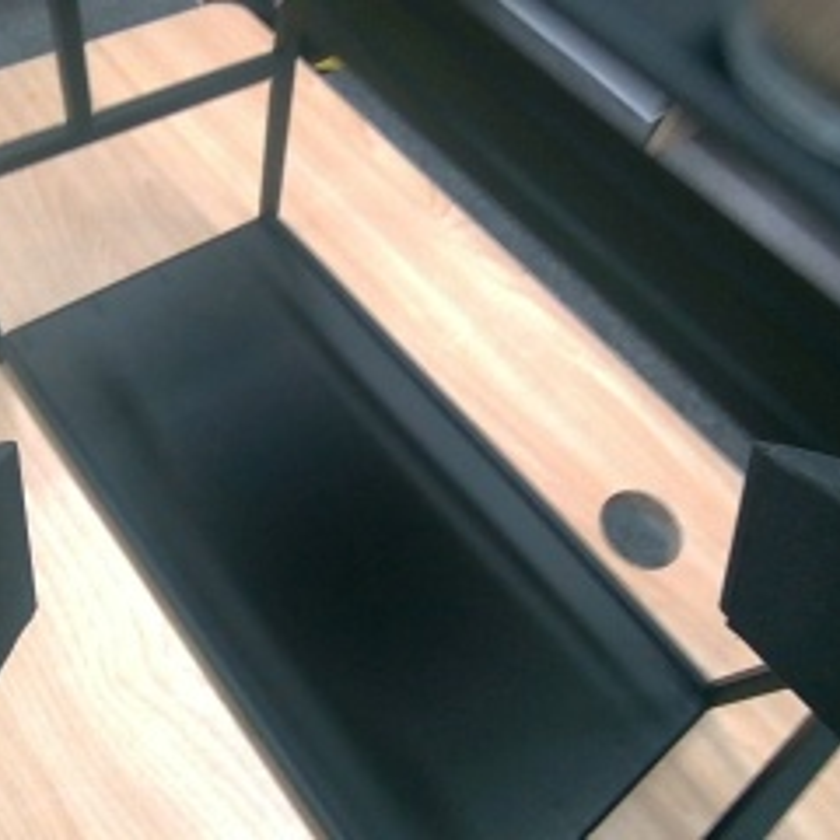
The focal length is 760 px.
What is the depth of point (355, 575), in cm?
38.8
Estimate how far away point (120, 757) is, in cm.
33.4
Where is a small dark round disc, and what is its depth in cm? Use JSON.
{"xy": [642, 526], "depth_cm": 43.6}
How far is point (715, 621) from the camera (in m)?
0.41
